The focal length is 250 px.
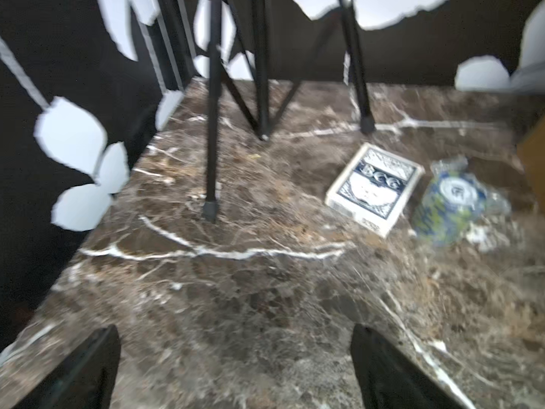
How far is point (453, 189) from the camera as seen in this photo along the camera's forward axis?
0.240 metres

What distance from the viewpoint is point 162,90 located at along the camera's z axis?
0.429 m

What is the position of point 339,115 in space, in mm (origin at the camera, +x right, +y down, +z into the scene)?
(96, -124, 388)

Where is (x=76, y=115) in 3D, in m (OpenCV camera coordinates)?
(-0.239, -0.101, 0.278)

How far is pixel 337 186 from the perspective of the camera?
287mm

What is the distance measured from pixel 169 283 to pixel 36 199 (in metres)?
0.174

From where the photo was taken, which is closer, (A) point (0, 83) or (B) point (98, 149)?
(A) point (0, 83)

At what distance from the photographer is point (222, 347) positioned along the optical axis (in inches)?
8.36

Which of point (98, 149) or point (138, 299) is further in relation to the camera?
point (98, 149)

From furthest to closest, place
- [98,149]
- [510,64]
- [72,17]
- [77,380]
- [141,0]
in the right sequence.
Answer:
[510,64]
[141,0]
[98,149]
[72,17]
[77,380]

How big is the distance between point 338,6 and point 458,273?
25.2 cm

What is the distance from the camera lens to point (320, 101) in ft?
1.341

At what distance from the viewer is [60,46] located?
0.248 m

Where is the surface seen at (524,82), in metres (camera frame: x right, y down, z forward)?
(0.367, -0.170, 0.423)

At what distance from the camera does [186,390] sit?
195 mm

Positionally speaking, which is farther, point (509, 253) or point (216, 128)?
point (509, 253)

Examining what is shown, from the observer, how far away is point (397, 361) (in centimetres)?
8.5

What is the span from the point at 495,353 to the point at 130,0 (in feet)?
1.780

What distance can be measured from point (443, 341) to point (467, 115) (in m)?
0.294

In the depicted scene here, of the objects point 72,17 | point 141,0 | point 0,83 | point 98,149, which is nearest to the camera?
point 0,83

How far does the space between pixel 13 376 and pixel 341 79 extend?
53.6cm

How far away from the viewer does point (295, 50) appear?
42.9 centimetres

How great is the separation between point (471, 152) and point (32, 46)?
49.8cm
